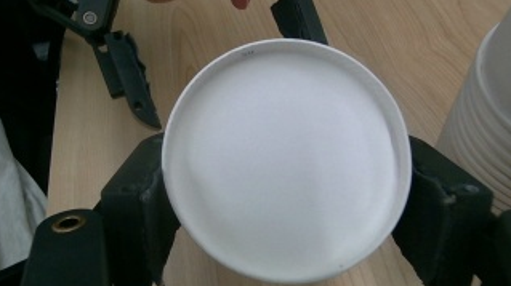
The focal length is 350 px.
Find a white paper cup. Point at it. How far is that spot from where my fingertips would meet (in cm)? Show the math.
Where the fingertips would meet: at (278, 157), depth ≈ 11.2 cm
White paper cup: at (287, 160), depth ≈ 7.8 cm
Forward = object depth - fingertip depth = 7.8 - 11.2 = -3.4 cm
Right of the fingertips ≈ -0.1 cm
Down from the fingertips ≈ -0.1 cm
Distance = √(forward² + right² + down²) = √((-3.4)² + (-0.1)² + (-0.1)²) = 3.4 cm
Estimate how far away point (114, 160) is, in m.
0.260
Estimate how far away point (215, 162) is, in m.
0.079
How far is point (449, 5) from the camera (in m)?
0.271
